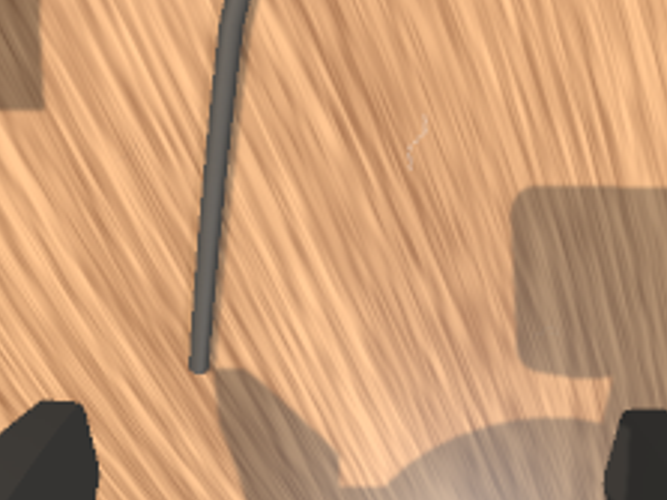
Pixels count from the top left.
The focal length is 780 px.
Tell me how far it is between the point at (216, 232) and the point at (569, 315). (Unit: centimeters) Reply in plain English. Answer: roughly 6.7 centimetres
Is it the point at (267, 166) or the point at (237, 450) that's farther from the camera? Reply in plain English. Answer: The point at (237, 450) is the more distant one.
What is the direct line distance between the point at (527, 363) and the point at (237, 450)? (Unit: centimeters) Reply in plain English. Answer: They're about 6.1 centimetres apart.
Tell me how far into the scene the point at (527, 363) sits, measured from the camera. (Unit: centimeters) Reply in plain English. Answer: Roughly 14.6 centimetres.
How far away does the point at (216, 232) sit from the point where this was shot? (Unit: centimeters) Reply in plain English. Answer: I'd estimate 12.9 centimetres.
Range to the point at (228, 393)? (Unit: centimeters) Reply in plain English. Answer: 14.8 centimetres from the camera.
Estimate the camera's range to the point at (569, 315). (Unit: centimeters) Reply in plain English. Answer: Looks like 14.2 centimetres.
